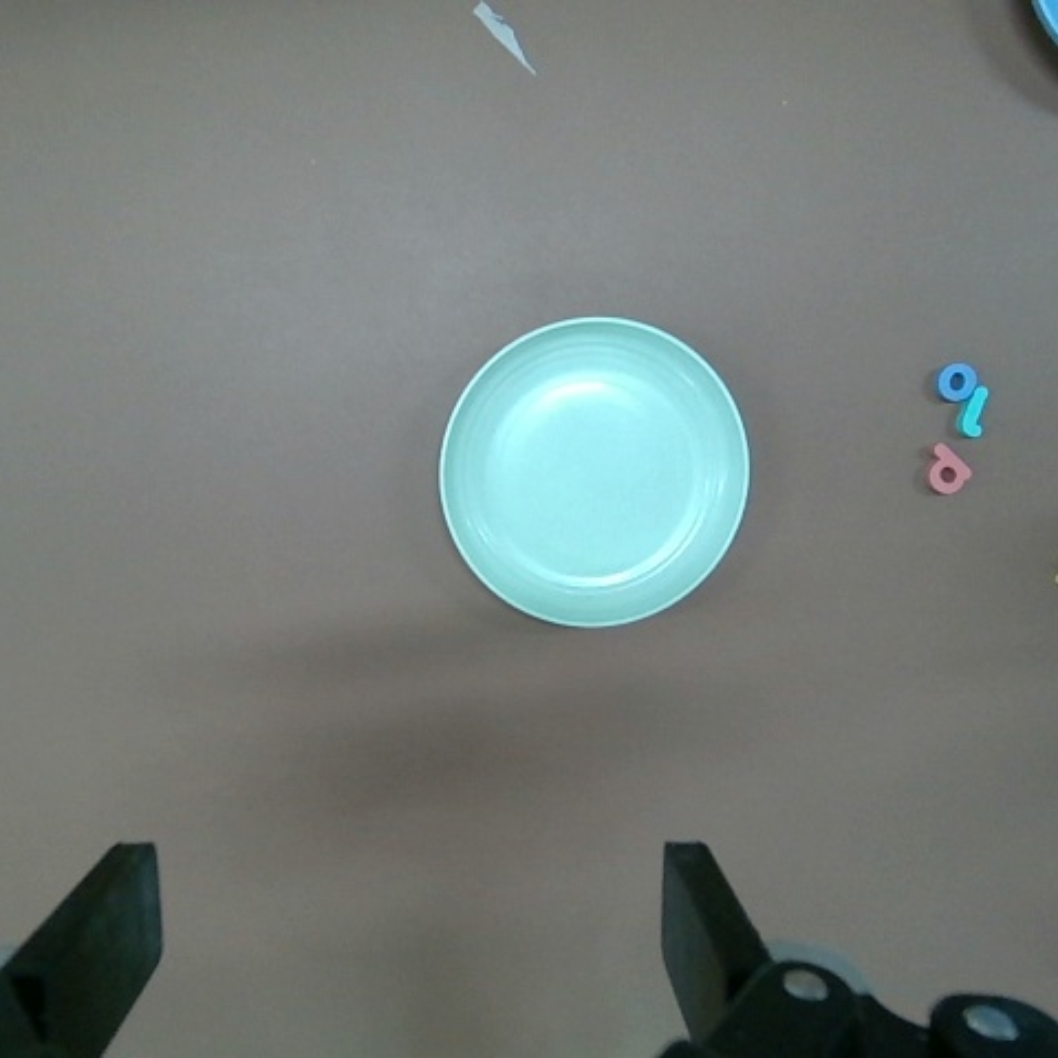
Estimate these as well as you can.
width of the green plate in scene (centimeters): 20
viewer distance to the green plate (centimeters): 56
